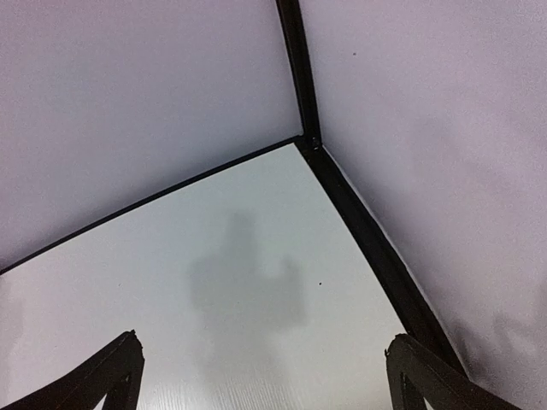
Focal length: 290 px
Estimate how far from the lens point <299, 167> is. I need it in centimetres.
around 52.5cm

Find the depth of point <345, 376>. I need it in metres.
around 0.299m

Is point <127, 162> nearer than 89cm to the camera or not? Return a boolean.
true

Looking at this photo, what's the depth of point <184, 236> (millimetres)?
around 491mm

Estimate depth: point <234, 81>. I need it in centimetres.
around 47.3cm

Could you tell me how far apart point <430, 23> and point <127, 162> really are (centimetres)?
around 53.2cm

